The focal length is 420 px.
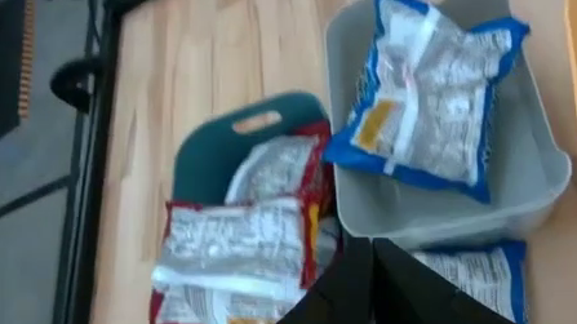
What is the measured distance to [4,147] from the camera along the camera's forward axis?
268.4cm

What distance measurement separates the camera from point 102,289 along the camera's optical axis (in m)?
0.505

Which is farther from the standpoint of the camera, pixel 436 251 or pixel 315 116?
pixel 315 116

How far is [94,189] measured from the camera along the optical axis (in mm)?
555

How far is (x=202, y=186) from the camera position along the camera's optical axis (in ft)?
1.261

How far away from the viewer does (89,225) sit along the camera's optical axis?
534 millimetres

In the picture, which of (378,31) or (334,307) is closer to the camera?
(334,307)

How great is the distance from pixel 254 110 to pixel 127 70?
1.190 ft

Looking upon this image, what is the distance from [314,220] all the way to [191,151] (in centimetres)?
14.8

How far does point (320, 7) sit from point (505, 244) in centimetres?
32.7

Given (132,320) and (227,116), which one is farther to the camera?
(132,320)

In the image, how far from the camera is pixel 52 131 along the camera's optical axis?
96.87 inches

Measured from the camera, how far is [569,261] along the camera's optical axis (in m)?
0.263

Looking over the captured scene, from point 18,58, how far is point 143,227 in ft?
10.271

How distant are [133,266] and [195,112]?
0.630ft

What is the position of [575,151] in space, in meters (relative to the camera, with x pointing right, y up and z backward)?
(0.207, 0.008, -0.281)

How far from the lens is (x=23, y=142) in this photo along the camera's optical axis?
258.1 cm

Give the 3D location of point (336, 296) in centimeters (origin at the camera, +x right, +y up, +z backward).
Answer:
(0.8, -2.3, -7.0)

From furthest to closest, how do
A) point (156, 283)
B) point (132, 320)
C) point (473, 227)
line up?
1. point (132, 320)
2. point (156, 283)
3. point (473, 227)

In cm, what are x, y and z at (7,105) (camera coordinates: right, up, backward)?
(-179.1, 35.8, -287.1)

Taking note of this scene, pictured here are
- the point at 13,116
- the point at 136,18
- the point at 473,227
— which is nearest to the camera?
the point at 473,227

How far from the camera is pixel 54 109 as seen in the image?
99.80 inches

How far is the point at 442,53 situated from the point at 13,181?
2750mm
